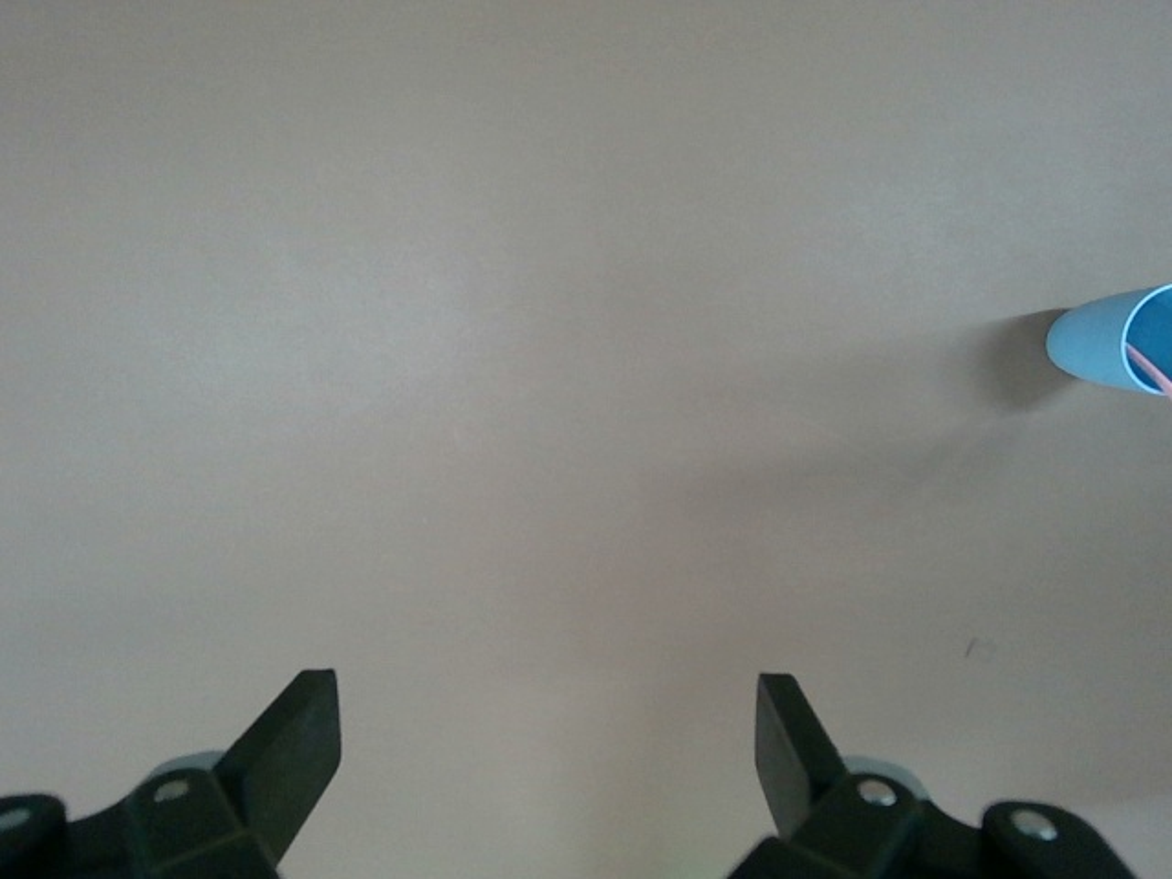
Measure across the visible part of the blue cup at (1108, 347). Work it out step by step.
Real span ≈ 6.5 cm
Endpoints: (1108, 297), (1108, 385)
Span in pixels = 385 - 297 = 88 px
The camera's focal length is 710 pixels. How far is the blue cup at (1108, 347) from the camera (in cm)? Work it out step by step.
Depth = focal length · real span / span in pixels = 710 · 6.5 / 88 = 52.4 cm
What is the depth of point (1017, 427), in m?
0.606
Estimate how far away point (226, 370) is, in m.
0.602
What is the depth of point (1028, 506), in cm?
61.6
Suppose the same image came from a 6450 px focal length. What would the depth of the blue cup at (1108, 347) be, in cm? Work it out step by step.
Depth = focal length · real span / span in pixels = 6450 · 6.5 / 88 = 476.4 cm
